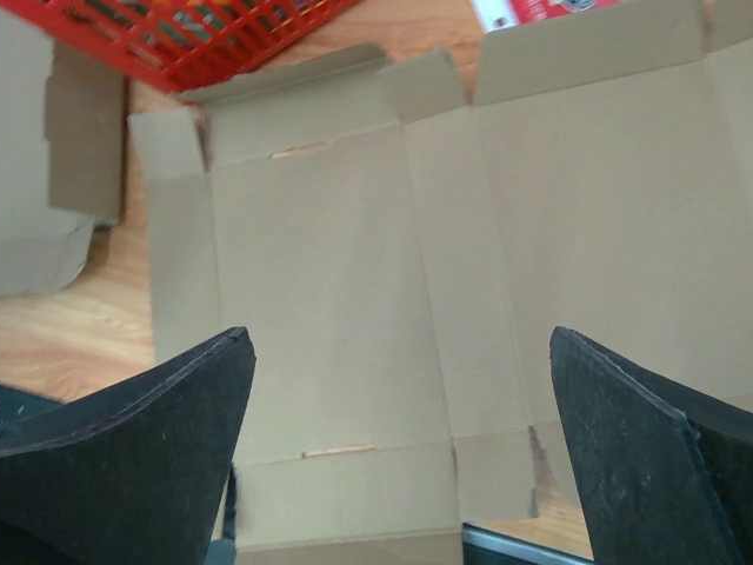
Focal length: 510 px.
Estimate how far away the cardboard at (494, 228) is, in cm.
38.4
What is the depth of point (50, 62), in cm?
43.6
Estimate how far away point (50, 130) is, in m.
0.42
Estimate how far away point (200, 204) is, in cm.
45.3
